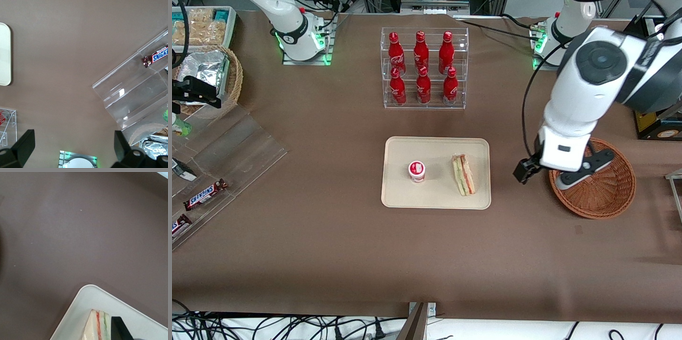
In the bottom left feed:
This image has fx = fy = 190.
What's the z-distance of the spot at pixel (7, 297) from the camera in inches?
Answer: 18.9 inches
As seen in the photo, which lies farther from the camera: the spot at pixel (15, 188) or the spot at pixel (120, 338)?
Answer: the spot at pixel (15, 188)
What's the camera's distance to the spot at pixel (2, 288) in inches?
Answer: 18.9 inches
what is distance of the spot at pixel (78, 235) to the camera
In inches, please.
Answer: 19.8 inches
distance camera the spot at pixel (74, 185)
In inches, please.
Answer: 19.8 inches
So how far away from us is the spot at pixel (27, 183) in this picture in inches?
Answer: 19.2 inches
